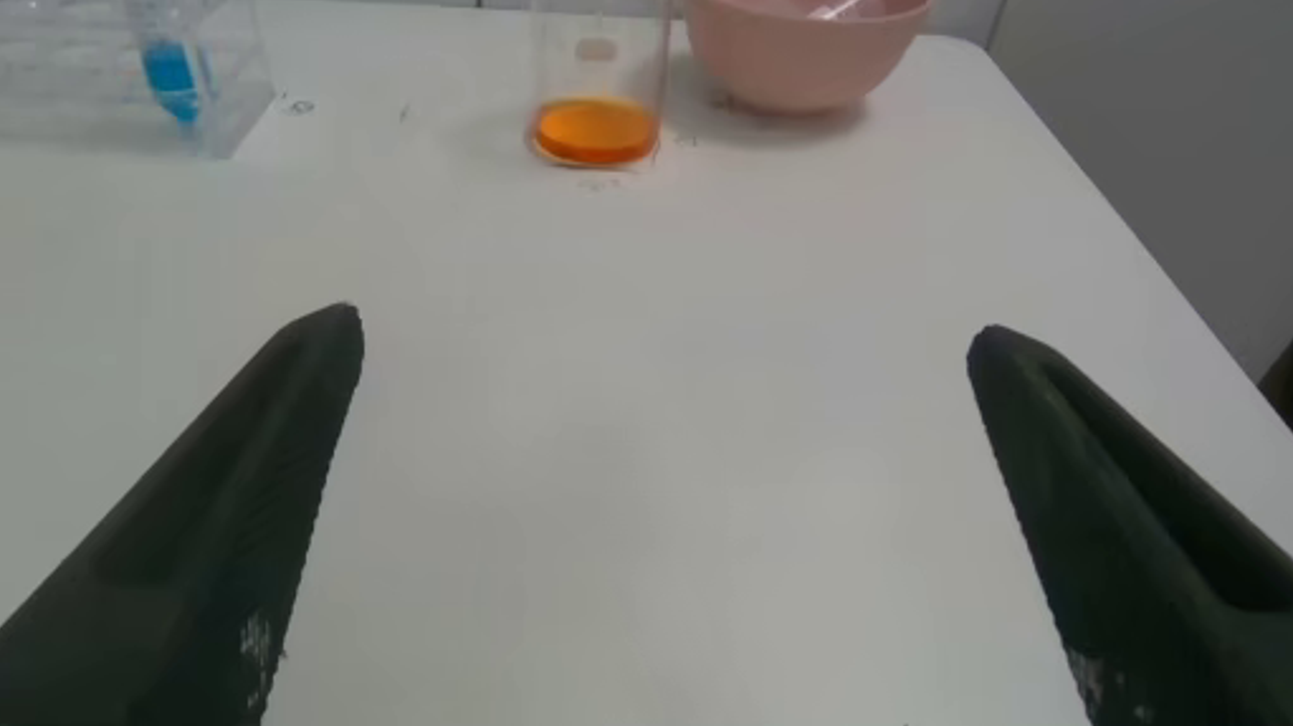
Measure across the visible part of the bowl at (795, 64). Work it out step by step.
Physical span: about 12.7 cm
Opposite edges: (689, 29), (919, 29)
Span in pixels = 919 - 689 = 230 px
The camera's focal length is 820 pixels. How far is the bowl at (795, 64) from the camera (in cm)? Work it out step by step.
Distance = focal length * physical span / span in pixels = 820 * 12.7 / 230 = 45.3 cm
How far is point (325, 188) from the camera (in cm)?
42.4
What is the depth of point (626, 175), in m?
0.446
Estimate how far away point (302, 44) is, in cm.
57.0
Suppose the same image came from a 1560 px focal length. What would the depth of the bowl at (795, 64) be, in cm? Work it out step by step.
Distance = focal length * physical span / span in pixels = 1560 * 12.7 / 230 = 86.1 cm
